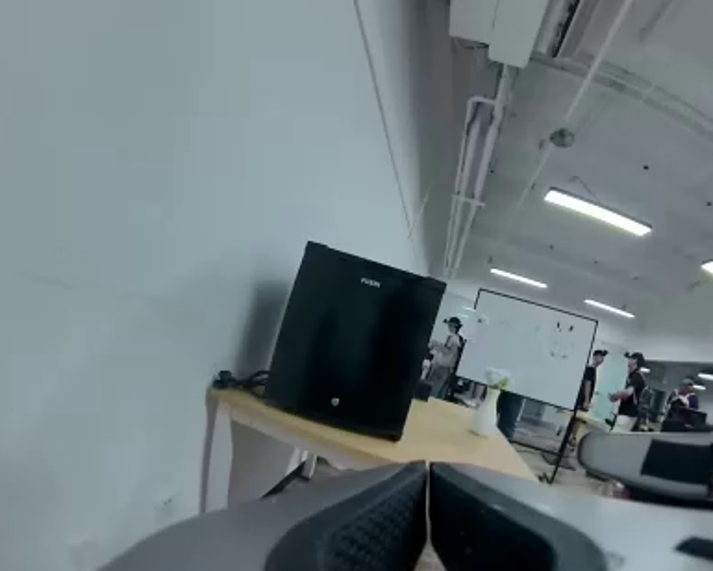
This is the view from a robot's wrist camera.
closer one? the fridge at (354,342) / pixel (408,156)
The fridge at (354,342).
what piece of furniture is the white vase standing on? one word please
table
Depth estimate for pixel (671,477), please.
5.3 cm.
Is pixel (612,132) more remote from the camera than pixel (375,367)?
Yes.
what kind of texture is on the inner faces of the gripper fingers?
a dark, bumpy grid-like texture
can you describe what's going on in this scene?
a gripper is pointed at a wooden-topped table against a pale wall, with a black mini fridge and a white vase on it. behind that there's a big open room with a whiteboard, several people and long ceiling lights. the whole view is tilted.
